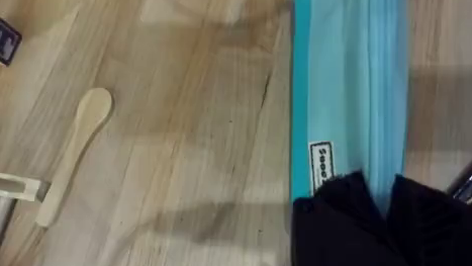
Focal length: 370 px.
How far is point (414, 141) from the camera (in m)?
0.289
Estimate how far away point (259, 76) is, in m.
0.300
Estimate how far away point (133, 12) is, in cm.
31.4
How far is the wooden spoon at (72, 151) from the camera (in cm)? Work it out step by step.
Physical size ~ 11.1 cm
Edges: (37, 223), (104, 89)
Size in the image = sqrt((104 - 37)**2 + (223 - 89)**2) = 150 px
Distance from the camera = focal length * physical size / size in the image = 370 * 11.1 / 150 = 27.4 cm
